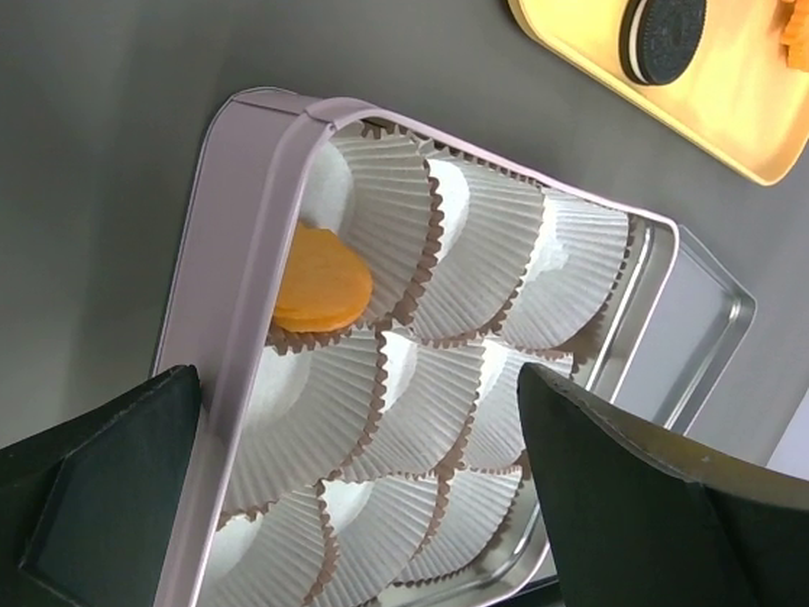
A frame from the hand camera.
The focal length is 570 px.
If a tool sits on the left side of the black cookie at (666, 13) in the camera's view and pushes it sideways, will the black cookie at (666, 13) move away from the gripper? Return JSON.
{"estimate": "yes"}
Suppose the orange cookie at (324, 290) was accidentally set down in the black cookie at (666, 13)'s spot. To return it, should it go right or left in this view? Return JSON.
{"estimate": "left"}
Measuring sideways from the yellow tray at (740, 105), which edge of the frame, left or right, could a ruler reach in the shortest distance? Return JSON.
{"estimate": "right"}
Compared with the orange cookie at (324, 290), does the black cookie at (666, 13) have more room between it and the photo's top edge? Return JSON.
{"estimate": "no"}
